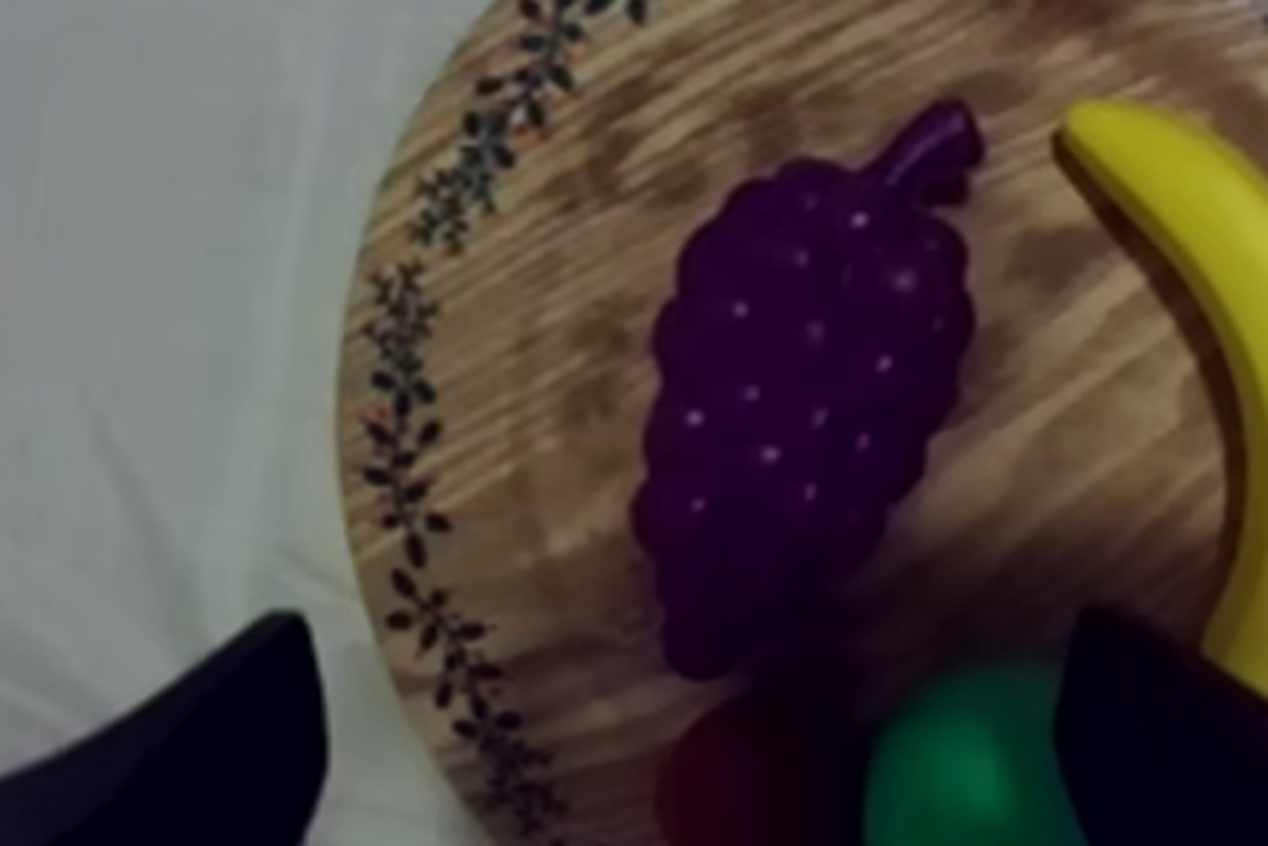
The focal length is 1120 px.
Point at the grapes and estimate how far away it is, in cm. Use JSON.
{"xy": [810, 411], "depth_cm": 22.8}
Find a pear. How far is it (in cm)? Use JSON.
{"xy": [971, 783], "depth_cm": 21.2}
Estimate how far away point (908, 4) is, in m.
0.26
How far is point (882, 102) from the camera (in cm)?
27.0
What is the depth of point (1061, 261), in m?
0.26
